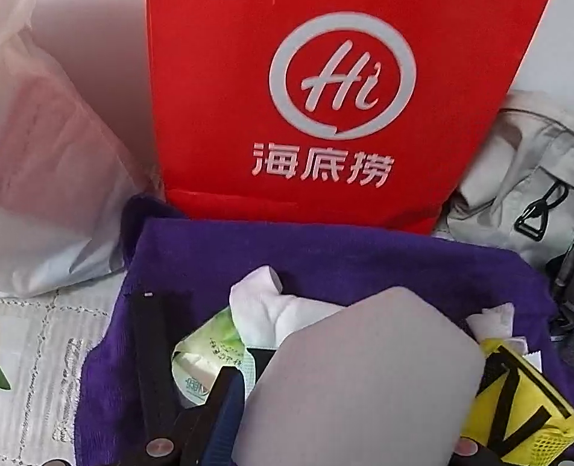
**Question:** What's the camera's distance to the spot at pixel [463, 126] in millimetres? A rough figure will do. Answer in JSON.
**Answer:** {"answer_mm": 227}

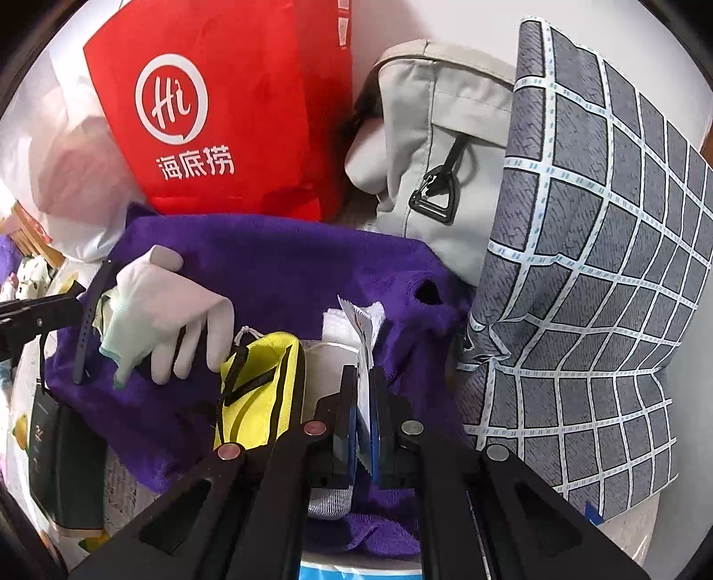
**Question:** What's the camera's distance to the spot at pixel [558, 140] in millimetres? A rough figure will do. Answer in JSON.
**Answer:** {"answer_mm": 80}

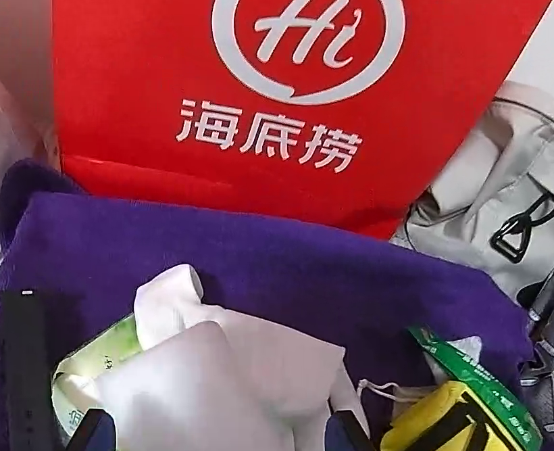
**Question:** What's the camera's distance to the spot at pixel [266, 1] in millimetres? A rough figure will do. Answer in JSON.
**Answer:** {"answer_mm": 159}

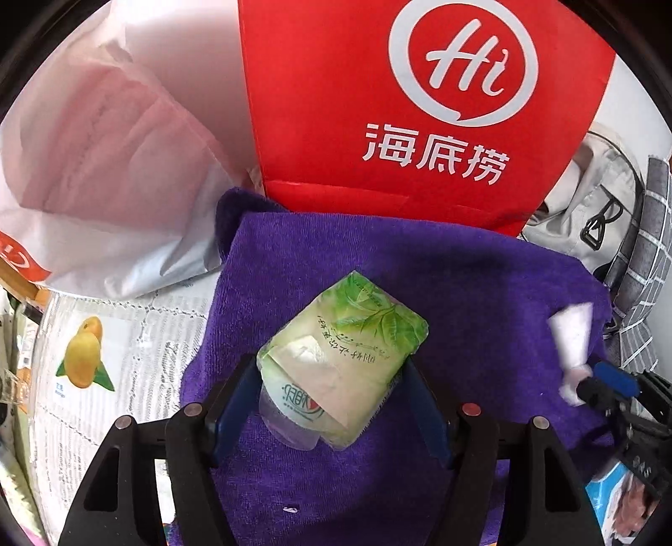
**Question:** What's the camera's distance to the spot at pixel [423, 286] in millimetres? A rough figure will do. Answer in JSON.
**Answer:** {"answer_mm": 177}

